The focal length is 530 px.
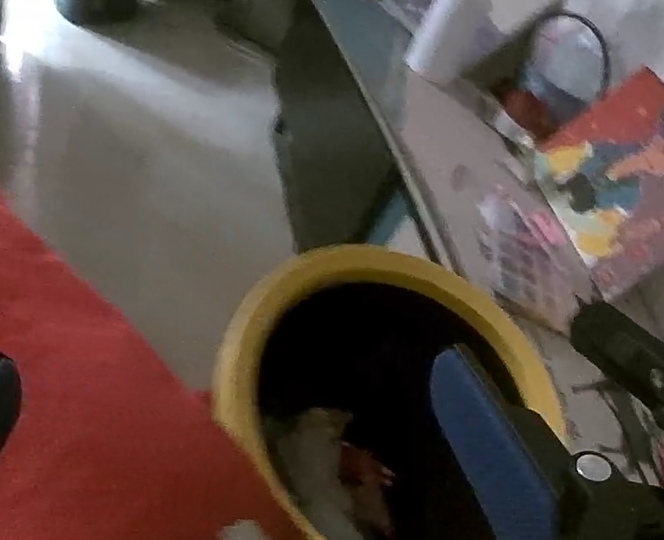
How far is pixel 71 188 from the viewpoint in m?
1.011

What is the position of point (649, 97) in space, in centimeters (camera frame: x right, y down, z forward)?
(55.5, -26.4, 73.7)

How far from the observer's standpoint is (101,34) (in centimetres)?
142.6

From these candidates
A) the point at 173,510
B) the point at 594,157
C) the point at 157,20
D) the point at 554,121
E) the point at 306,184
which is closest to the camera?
the point at 173,510

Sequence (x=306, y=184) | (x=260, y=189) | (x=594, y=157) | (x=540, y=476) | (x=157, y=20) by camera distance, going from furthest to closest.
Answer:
1. (x=157, y=20)
2. (x=260, y=189)
3. (x=306, y=184)
4. (x=594, y=157)
5. (x=540, y=476)

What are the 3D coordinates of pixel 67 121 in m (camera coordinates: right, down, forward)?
(-0.638, -0.362, 1.127)

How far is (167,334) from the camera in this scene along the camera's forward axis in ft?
2.977

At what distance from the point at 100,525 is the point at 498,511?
13.5 cm

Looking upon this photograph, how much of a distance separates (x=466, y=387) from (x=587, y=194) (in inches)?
30.80

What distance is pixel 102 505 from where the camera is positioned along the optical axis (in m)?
0.159

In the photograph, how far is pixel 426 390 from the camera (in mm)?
486

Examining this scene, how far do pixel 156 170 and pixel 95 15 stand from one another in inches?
28.74

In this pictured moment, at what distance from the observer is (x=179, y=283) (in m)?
0.987

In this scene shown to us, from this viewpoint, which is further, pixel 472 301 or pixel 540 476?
pixel 472 301

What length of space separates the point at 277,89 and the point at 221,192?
1.027ft

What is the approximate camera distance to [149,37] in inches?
59.70

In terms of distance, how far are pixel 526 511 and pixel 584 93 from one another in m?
0.993

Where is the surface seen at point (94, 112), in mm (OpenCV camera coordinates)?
(-593, -398, 1190)

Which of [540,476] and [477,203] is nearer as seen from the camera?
[540,476]

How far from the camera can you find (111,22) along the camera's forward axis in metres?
1.488

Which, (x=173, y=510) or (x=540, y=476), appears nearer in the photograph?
(x=540, y=476)

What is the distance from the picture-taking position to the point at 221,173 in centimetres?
122.7

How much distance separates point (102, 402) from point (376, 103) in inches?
28.42
